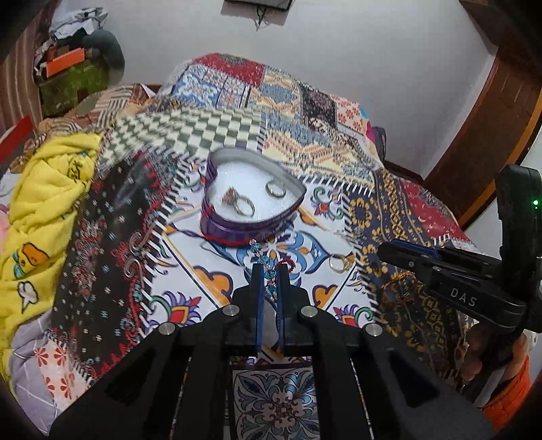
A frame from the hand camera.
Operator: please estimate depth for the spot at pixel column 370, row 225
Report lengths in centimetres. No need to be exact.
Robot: 26 centimetres
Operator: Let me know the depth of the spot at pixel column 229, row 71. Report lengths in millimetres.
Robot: 530 millimetres
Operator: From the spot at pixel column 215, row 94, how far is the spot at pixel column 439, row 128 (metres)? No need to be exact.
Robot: 2.07 metres
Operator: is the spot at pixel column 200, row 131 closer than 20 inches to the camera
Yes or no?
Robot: Yes
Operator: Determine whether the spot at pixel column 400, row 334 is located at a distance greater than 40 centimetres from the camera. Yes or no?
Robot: No
